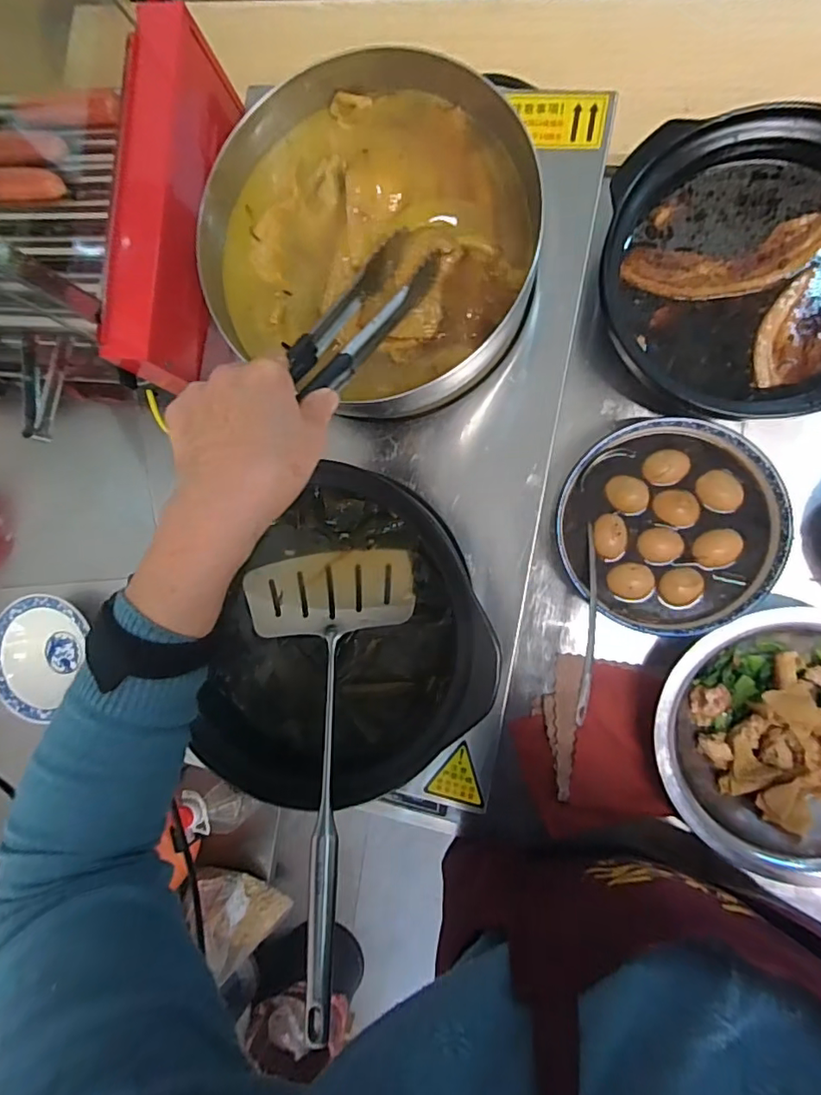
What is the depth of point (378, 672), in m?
0.45
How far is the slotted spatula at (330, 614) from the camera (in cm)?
44.8
